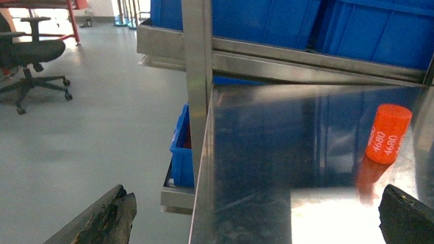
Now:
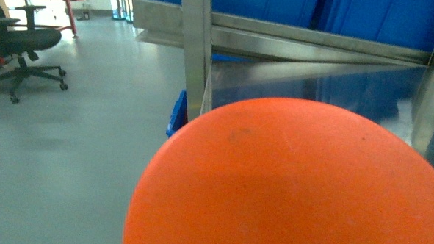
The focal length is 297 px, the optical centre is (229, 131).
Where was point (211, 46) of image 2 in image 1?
[212, 71]
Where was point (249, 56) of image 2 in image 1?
[249, 77]
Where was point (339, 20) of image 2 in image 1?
[336, 42]
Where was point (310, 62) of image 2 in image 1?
[308, 83]
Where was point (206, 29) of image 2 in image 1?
[207, 54]
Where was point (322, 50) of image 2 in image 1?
[320, 71]
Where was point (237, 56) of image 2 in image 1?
[237, 79]
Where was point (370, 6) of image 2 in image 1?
[365, 29]
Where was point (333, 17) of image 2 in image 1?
[329, 39]
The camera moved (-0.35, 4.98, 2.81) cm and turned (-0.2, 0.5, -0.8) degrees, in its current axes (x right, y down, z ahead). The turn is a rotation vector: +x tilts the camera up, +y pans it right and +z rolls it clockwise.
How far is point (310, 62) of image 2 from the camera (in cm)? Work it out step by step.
Same point in image 1: (308, 83)
Lens distortion: small
Without the rotation = (308, 83) rotated by (0.2, -0.5, 0.8) degrees = (306, 83)
Parallax in y = 83 - 62 = 21 px
Pixels from centre = 83 - 131 = -48 px
Depth = (focal length × move down - pixels from centre × move ahead) / parallax = (297 × 4.98 - (-48) × 2.81) / 21 = (1479.06 - (-134.88)) / 21 = 1613.94 / 21 = 76.9 cm
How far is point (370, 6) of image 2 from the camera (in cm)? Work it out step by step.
Same point in image 1: (365, 29)
Lens distortion: small
Without the rotation = (365, 29) rotated by (0.2, -0.5, 0.8) degrees = (363, 30)
Parallax in y = 30 - 6 = 24 px
Pixels from centre = 30 - 131 = -101 px
Depth = (focal length × move down - pixels from centre × move ahead) / parallax = (297 × 4.98 - (-101) × 2.81) / 24 = (1479.06 - (-283.81)) / 24 = 1762.87 / 24 = 73.5 cm
